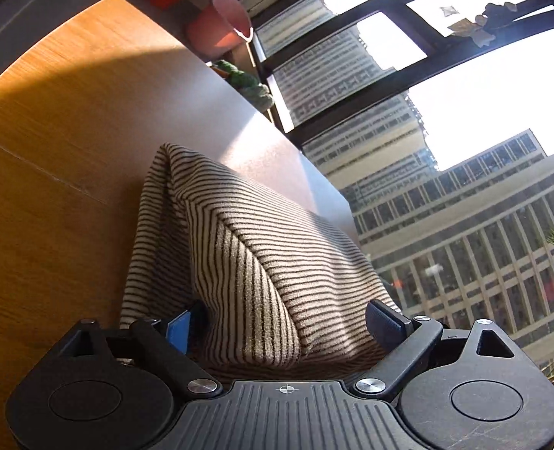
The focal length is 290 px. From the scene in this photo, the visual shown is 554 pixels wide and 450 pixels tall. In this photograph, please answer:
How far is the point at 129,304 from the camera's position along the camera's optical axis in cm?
13.1

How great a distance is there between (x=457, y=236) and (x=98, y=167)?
1.17 m

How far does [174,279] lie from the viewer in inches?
5.95

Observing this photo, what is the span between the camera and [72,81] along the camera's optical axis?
0.15 m

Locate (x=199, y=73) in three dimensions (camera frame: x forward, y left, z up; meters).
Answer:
(0.304, 0.095, 0.183)

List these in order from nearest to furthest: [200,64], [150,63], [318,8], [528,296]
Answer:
[150,63], [200,64], [528,296], [318,8]

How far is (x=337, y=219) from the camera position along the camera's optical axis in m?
0.50

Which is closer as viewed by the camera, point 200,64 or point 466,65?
point 200,64

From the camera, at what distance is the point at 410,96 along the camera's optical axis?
3.889 feet

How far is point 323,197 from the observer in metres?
0.49

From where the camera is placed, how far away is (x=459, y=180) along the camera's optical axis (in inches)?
39.72

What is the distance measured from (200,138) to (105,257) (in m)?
0.16

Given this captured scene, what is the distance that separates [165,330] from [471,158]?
1286mm

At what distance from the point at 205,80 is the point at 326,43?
1.65m

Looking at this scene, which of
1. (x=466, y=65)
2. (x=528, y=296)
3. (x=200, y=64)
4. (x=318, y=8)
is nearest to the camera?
(x=200, y=64)

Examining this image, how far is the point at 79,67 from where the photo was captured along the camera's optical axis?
155 mm

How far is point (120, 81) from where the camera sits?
0.622ft

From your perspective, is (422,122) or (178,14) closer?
(422,122)

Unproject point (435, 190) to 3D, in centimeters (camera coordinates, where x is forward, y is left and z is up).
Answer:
(106.4, -65.9, 14.7)

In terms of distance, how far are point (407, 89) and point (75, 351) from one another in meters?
1.50

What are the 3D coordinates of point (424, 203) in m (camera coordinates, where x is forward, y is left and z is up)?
(1.080, -0.614, 0.093)

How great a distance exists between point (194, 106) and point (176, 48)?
0.10m
